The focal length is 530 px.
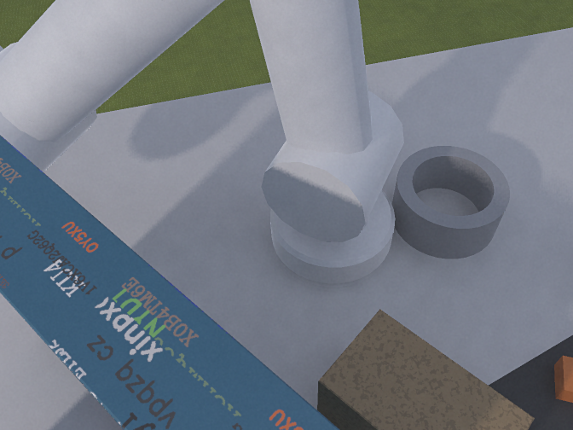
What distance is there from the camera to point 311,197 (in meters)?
0.413

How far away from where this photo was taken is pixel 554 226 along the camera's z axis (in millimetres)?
521

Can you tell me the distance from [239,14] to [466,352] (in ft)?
6.963

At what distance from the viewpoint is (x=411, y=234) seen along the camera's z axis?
0.500 metres

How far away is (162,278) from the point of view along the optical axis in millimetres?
265

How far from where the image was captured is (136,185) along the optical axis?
1.881 ft

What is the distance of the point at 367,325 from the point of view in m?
0.378

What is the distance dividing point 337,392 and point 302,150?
0.571 feet

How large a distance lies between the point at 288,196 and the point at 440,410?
192 mm

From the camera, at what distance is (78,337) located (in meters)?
0.247

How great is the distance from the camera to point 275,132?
0.618 m

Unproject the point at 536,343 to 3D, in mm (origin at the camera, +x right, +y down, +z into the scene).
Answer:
(213, 109, 445)

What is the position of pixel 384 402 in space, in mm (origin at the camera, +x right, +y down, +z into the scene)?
(64, 122, 344)

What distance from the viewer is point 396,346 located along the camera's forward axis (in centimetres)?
36.7

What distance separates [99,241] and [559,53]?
2.183 feet

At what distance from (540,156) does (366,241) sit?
25.2 cm

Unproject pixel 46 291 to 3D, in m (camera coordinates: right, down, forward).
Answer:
(-0.117, 0.037, 0.263)
